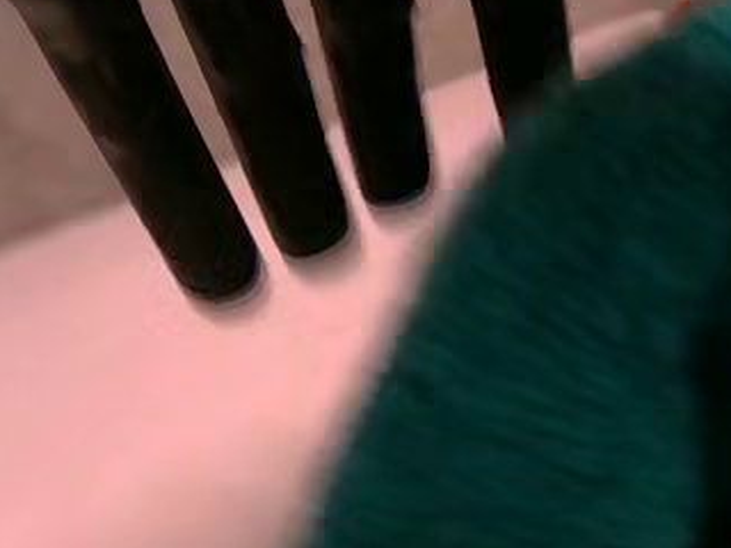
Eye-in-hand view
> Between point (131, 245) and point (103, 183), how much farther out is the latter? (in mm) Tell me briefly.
142 millimeters farther.
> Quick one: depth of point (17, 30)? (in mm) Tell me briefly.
It's 628 millimeters away.
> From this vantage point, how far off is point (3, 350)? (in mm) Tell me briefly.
It's roughly 412 millimeters from the lens.
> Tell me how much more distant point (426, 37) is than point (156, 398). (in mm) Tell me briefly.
Estimated 457 millimeters.
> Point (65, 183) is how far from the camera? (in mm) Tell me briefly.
Around 655 millimeters.
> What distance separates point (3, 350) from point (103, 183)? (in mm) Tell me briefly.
Roughly 274 millimeters in a straight line.
